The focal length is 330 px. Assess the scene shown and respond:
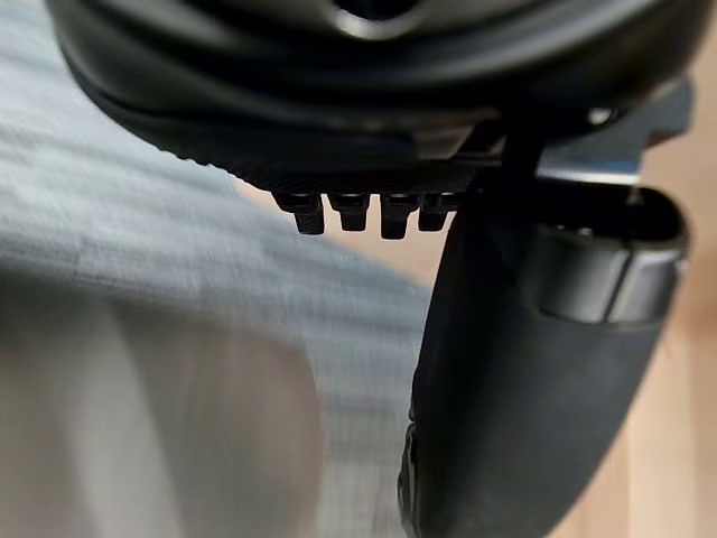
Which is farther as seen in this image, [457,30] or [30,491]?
[30,491]

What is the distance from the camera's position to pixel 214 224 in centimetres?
52.1

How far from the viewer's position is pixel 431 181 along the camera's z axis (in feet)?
0.22

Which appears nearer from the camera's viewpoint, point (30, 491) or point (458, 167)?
point (458, 167)

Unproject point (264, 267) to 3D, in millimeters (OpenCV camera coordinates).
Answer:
(-175, -28, 535)

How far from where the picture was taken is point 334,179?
0.07 meters

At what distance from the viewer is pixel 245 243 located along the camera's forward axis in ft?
1.74

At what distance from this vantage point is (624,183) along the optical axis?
4.7cm

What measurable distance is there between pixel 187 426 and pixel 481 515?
0.18 metres

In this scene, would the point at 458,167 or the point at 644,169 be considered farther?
the point at 644,169

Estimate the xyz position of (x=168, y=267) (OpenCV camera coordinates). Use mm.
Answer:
(-300, -26, 489)

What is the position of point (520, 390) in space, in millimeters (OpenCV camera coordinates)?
(22, 16, 50)

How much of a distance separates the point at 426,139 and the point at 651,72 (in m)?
0.03

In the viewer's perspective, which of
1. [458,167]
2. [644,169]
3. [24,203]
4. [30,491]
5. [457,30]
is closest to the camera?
[457,30]

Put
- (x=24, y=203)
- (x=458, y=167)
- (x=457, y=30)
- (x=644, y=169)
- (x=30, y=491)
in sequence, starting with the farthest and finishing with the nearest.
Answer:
(x=24, y=203), (x=644, y=169), (x=30, y=491), (x=458, y=167), (x=457, y=30)

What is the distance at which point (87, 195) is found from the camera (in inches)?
18.51

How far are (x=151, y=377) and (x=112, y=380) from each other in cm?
1.8

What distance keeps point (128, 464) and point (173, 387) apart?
0.04 m

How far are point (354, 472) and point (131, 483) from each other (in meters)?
0.41

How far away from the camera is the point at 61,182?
46.2 cm

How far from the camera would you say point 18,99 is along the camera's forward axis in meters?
0.46

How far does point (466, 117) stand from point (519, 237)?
0.02m

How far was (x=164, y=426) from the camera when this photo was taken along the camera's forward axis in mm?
185
